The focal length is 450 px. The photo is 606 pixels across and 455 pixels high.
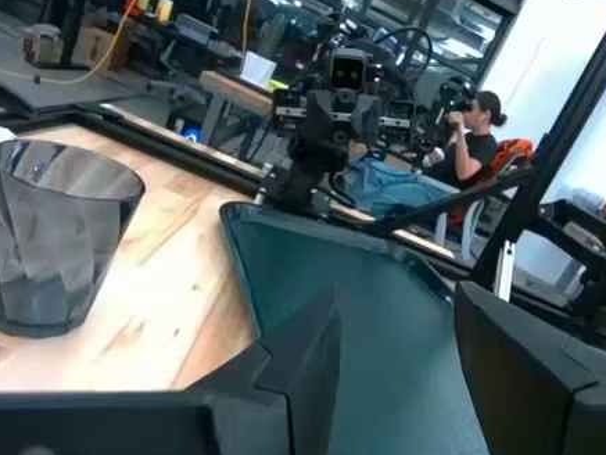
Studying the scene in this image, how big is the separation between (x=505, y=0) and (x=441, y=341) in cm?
510.7

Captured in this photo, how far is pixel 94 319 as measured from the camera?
1.201 feet

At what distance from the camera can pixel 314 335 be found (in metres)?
0.077

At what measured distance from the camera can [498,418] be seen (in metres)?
0.078

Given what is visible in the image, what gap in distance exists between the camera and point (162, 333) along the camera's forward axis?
37.9cm

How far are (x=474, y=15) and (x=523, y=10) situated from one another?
496 millimetres

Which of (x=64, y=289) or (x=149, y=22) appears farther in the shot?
(x=149, y=22)

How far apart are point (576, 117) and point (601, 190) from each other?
12.673ft

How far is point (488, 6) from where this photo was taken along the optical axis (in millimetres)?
4569

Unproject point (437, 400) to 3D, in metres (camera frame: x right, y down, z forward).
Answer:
(0.134, 0.172, 0.433)

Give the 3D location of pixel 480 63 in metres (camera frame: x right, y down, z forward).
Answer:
(1.939, -1.794, 4.687)

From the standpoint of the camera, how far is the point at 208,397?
0.123ft

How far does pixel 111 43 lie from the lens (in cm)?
462.5

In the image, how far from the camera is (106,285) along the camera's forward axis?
1.340 feet

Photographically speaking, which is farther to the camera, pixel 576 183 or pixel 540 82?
pixel 540 82

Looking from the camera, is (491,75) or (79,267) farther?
(491,75)

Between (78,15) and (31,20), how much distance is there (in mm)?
952

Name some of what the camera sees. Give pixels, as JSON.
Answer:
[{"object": "seated person", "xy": [474, 121]}]
